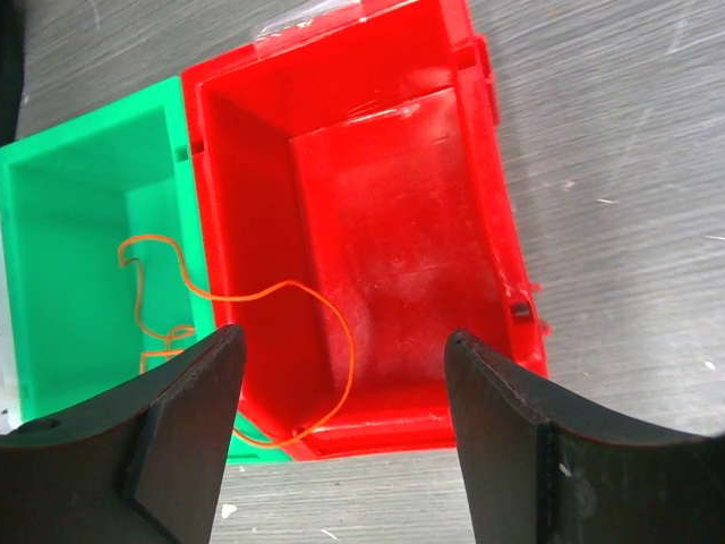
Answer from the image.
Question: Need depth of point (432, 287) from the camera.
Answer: ~24.5 cm.

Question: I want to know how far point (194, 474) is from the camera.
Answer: ~10.2 cm.

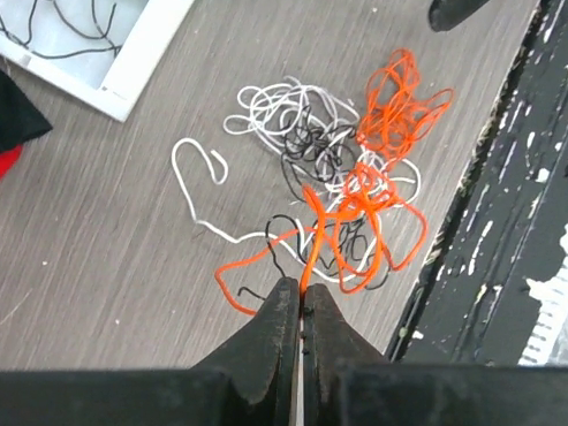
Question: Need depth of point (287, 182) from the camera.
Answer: ~41.2 cm.

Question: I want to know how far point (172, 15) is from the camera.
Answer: ~36.7 cm.

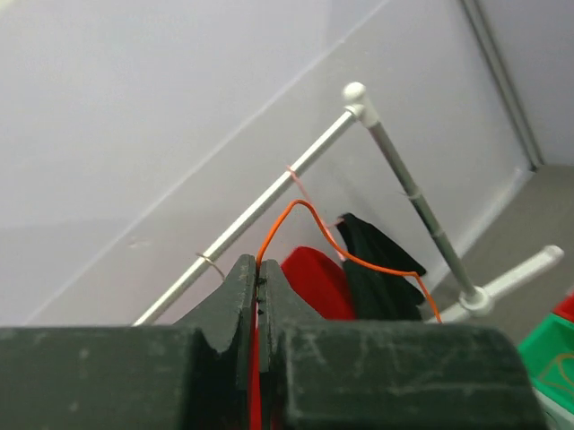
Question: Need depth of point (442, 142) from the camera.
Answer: ~91.3 cm.

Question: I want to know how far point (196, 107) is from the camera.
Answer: ~65.9 cm.

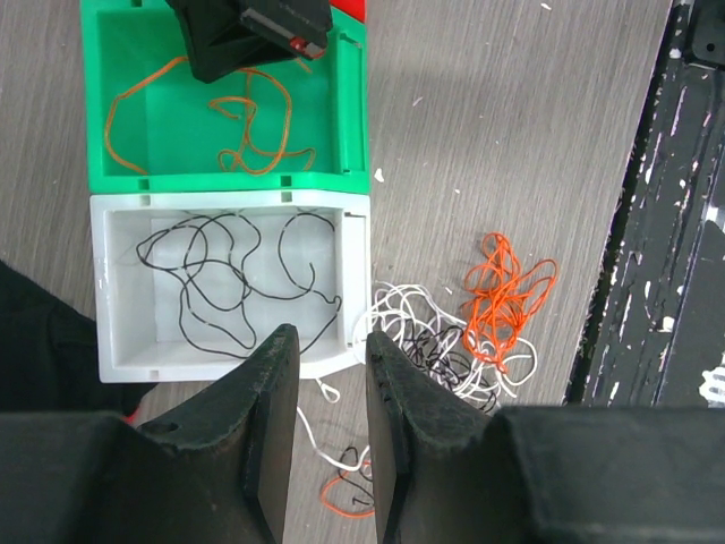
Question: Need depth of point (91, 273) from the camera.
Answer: ~37.5 cm.

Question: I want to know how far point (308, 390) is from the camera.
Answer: ~39.3 cm.

